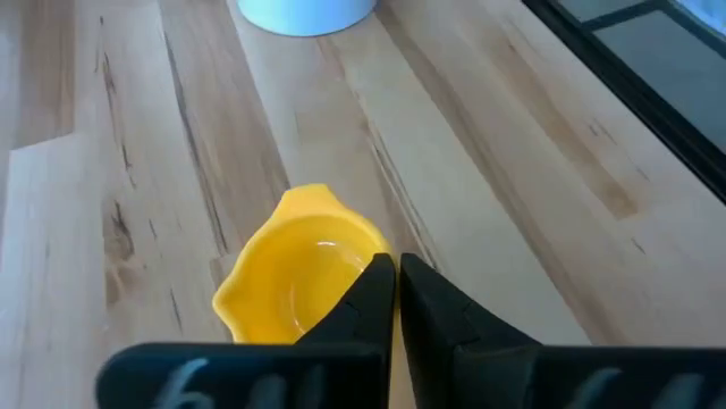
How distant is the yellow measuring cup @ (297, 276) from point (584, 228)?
Roughly 0.128 meters
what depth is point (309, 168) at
Roughly 0.184 meters
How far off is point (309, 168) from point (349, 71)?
Roughly 0.073 meters
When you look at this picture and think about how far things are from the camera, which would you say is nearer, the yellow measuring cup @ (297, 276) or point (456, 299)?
Point (456, 299)
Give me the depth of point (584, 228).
Roughly 0.164 meters
